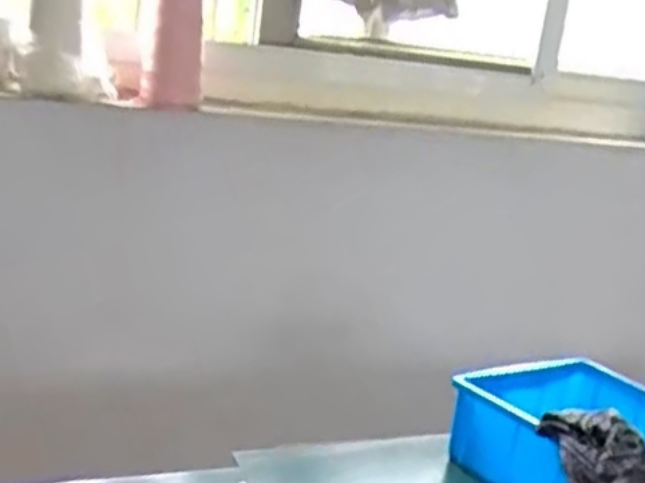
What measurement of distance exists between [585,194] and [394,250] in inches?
14.33

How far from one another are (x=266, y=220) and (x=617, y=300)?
728 millimetres

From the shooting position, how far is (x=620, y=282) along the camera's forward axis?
5.608 ft

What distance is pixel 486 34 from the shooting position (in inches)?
57.60

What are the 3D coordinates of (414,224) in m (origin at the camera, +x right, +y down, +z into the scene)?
(0.145, -0.027, 1.496)

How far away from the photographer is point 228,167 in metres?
1.252

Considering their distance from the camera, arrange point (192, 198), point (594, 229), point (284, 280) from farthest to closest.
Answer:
point (594, 229), point (284, 280), point (192, 198)

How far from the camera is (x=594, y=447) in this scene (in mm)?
765

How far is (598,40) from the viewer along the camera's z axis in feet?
5.149

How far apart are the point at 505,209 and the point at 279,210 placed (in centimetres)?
43.9

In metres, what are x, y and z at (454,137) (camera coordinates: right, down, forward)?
(0.205, -0.162, 1.479)

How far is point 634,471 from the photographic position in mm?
730

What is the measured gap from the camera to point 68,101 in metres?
1.060

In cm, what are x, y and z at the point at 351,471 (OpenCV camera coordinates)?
(2.8, 22.5, 90.8)

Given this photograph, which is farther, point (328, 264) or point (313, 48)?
point (328, 264)

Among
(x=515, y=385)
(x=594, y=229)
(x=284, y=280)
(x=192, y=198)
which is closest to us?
(x=515, y=385)

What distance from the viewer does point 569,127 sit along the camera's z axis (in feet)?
5.167

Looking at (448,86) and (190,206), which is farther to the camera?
(448,86)

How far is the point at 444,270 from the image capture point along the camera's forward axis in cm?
157.7

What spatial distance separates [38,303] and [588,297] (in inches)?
38.28

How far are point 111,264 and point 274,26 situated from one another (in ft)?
1.458

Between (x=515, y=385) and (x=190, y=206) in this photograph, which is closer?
(x=515, y=385)

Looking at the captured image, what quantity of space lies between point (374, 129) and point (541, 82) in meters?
0.337
